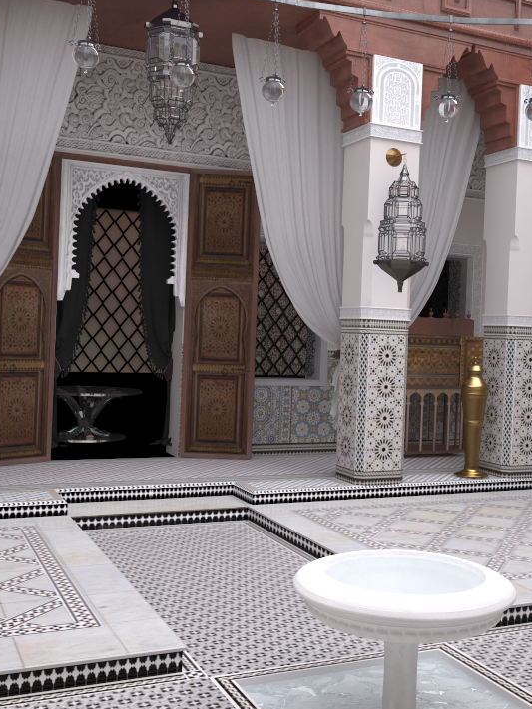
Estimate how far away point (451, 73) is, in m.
3.068
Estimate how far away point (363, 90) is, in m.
3.028
